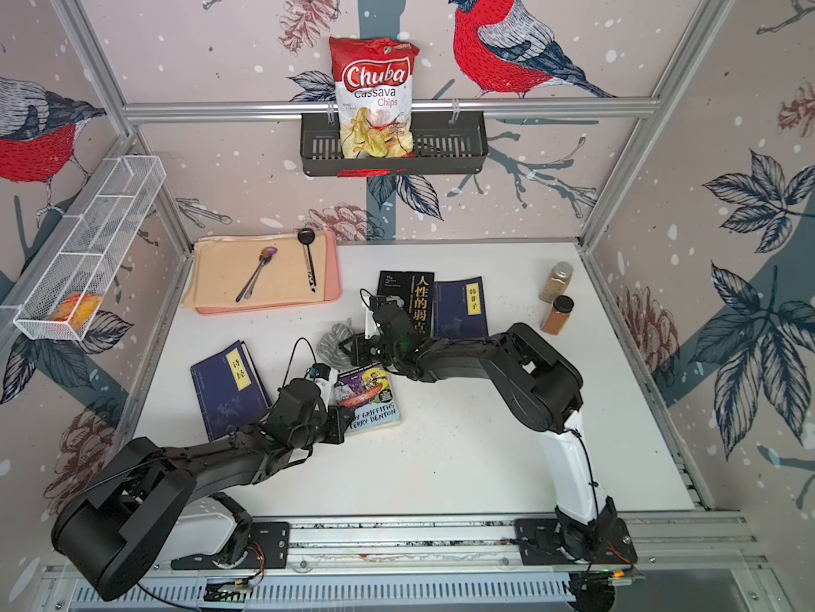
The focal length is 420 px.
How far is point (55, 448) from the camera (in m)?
0.770
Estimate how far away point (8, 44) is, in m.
0.675
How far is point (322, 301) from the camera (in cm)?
108.7
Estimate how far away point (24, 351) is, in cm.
70.3
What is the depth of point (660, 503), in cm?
79.5
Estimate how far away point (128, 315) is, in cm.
98.8
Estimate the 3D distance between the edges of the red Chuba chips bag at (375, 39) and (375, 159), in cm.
22.8
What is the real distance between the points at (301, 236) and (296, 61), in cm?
48.5
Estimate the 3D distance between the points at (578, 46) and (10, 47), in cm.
104.4
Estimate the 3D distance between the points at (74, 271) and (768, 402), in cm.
123.8
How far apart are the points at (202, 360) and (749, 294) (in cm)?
109.8
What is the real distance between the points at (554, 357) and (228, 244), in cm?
94.5
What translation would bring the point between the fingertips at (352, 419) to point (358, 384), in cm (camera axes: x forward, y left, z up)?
4.9, -1.3, 6.0
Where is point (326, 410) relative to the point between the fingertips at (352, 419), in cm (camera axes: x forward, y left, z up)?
-8.5, 4.5, 4.5
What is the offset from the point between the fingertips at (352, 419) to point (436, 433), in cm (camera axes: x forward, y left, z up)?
0.3, -17.6, -3.0
